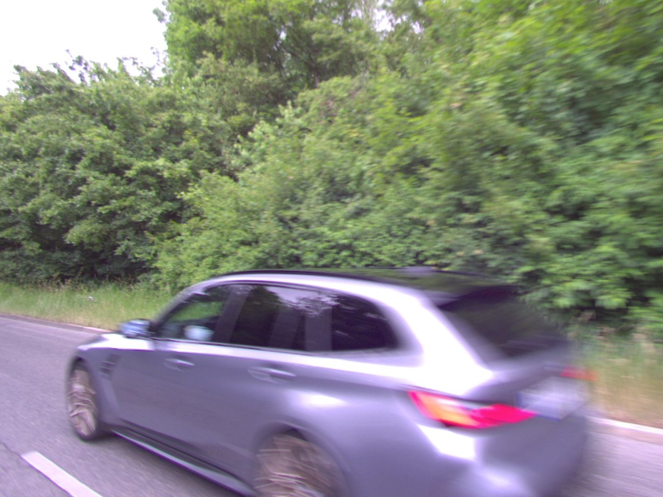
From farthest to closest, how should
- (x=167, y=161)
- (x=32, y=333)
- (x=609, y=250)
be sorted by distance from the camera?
1. (x=167, y=161)
2. (x=32, y=333)
3. (x=609, y=250)

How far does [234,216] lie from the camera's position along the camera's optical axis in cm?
1053

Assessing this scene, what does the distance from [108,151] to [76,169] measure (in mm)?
1022

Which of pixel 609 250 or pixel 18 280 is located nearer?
pixel 609 250

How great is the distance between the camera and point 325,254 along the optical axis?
27.5 ft

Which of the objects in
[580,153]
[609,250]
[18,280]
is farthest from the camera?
[18,280]

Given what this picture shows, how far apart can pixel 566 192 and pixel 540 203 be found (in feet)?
1.19

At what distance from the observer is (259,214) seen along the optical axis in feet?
34.0

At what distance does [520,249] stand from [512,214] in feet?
1.69

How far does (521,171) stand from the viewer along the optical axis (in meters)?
6.59

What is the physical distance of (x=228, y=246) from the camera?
33.6ft

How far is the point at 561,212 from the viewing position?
5.90 meters

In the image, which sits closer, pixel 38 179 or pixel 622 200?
pixel 622 200

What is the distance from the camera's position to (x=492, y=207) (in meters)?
6.19

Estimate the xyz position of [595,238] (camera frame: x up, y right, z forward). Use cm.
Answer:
(11, 307, 546)

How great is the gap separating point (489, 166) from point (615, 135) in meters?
1.60

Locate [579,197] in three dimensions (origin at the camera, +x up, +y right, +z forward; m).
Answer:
(0.58, 2.88, 5.51)

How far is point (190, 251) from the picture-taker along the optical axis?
12.1 metres

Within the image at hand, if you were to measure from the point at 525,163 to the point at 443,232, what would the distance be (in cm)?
147

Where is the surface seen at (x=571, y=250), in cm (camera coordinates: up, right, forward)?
(-2, 287, 566)

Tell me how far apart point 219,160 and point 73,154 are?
163 inches

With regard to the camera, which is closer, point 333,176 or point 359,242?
point 359,242

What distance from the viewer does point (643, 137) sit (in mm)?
5636
